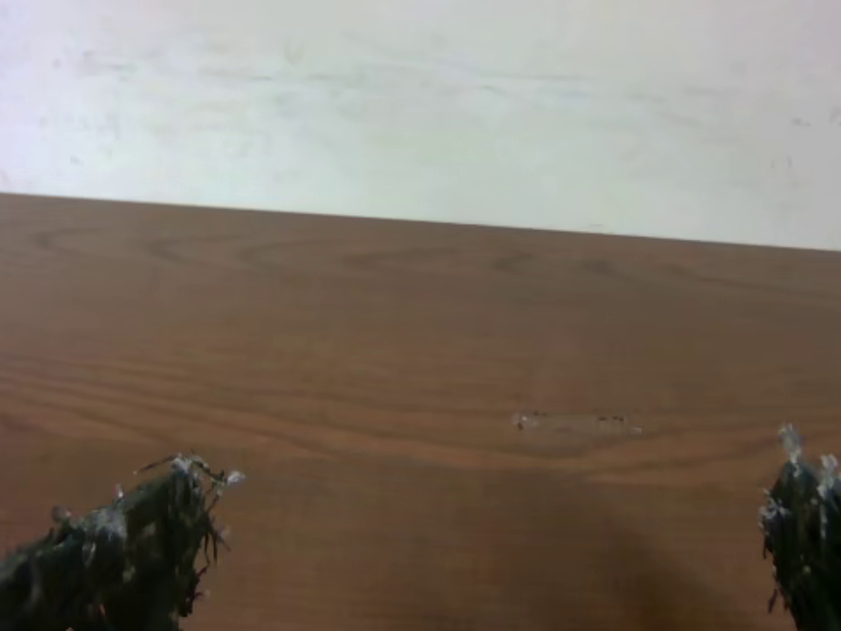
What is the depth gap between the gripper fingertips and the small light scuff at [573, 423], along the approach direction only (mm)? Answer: ~227 millimeters
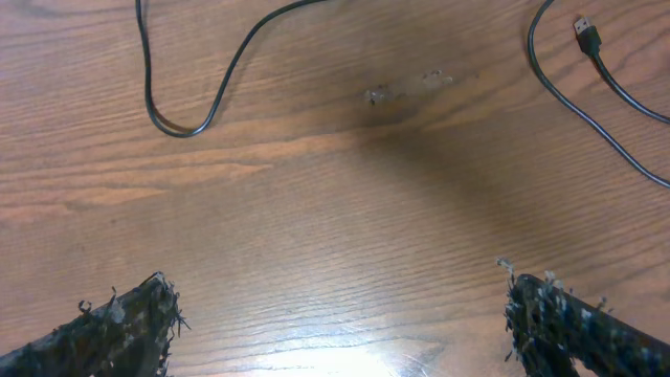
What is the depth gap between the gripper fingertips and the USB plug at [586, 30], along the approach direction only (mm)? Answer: ~258 millimeters
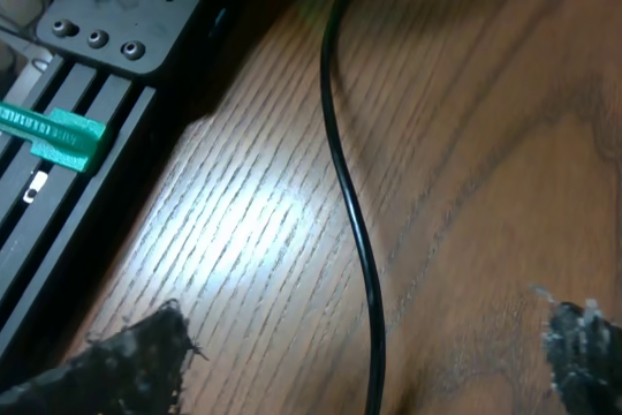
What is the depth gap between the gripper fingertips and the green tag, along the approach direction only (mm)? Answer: ~74 millimeters
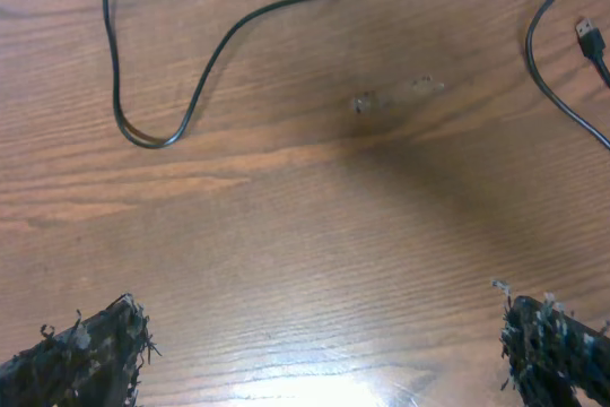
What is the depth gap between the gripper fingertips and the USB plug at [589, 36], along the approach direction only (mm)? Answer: ~259 millimeters
